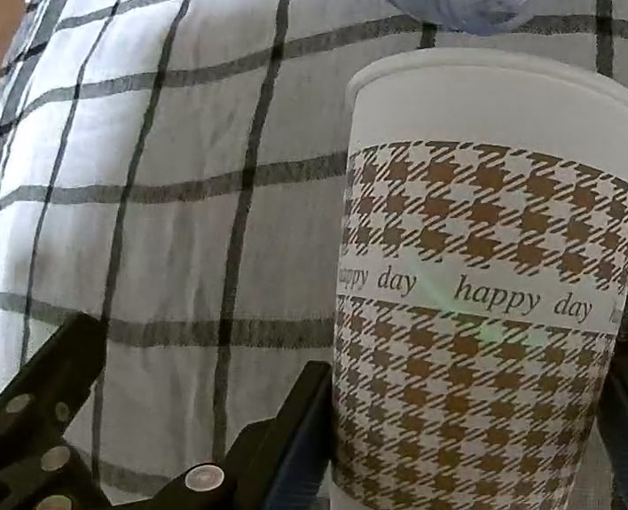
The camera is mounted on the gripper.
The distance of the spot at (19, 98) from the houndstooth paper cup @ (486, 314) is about 31.4 cm.
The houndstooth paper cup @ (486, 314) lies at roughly 8.3 cm from the camera.
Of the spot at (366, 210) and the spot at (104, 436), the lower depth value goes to the spot at (366, 210).
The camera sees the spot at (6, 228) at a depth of 25.5 cm.
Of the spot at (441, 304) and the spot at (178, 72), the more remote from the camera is the spot at (178, 72).
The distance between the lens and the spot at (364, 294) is 9.7 cm.
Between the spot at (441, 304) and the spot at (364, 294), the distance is 1.6 cm.
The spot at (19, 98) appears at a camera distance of 29.1 cm.
